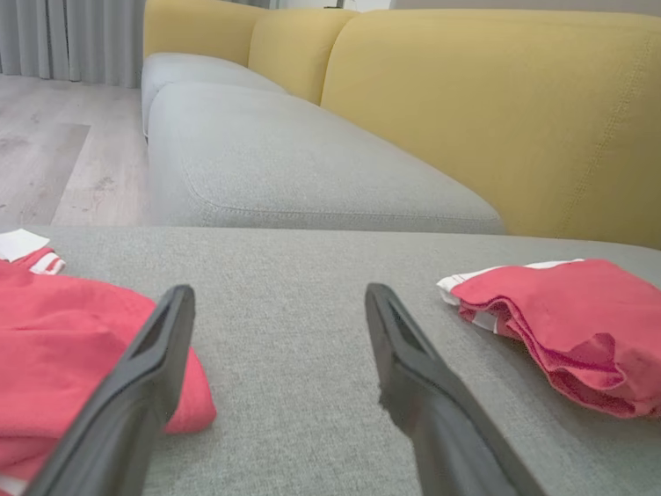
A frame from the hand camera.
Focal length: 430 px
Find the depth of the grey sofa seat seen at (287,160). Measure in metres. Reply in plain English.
The grey sofa seat seen at (287,160) sits about 0.699 m away.
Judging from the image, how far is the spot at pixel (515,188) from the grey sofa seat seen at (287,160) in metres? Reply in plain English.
Straight line: 0.420 m.
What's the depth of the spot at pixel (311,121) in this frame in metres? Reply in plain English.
Roughly 1.058 m.
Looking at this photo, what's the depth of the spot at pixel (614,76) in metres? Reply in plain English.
Its depth is about 0.691 m.
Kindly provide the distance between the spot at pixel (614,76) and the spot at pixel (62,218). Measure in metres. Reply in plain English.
Just about 1.243 m.
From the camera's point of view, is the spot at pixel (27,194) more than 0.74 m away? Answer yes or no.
Yes.
